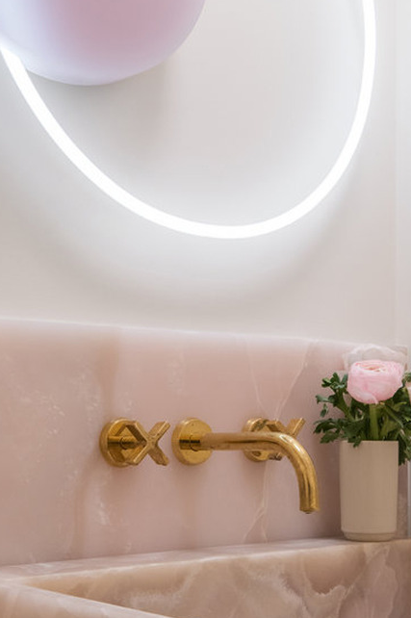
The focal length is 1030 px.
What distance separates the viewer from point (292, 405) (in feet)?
4.11

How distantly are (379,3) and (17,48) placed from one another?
630 mm

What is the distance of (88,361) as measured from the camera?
3.50 ft

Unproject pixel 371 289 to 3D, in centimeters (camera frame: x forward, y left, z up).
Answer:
(140, -23, 3)

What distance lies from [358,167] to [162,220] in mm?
355

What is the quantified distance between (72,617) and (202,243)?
0.56 meters

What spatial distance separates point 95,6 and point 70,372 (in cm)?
37

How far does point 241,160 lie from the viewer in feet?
4.19

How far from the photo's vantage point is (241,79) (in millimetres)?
1293

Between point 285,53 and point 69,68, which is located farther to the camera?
point 285,53

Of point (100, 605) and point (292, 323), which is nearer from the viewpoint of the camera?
point (100, 605)

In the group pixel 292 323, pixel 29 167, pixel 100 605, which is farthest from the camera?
pixel 292 323

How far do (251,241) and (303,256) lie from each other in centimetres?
9

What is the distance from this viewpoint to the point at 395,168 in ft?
4.80

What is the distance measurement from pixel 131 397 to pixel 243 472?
7.2 inches

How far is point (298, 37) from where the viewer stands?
1.35 m

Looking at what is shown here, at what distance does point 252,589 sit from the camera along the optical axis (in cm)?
106

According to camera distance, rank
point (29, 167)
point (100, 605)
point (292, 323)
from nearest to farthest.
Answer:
1. point (100, 605)
2. point (29, 167)
3. point (292, 323)

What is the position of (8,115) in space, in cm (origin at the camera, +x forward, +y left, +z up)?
(108, 20, 19)

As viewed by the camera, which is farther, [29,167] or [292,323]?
[292,323]

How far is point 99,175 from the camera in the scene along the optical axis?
1133 millimetres

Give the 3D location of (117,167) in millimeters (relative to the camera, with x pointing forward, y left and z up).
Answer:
(1161, 96, 155)

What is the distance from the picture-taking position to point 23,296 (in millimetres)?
1064
